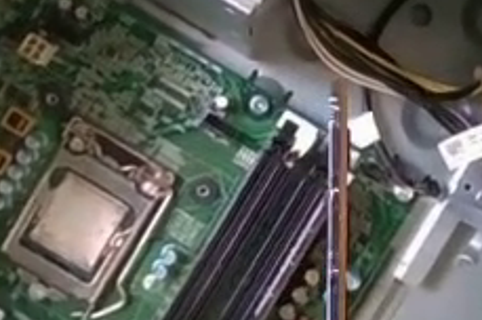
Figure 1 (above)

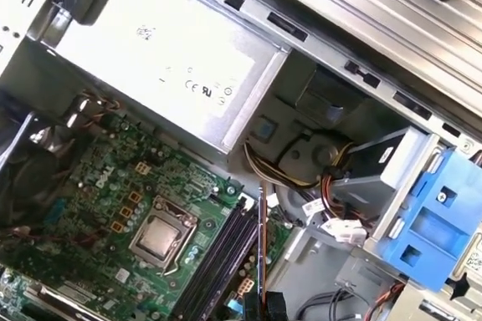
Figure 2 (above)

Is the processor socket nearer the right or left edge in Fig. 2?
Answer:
left
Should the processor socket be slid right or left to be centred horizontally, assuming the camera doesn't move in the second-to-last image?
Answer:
right
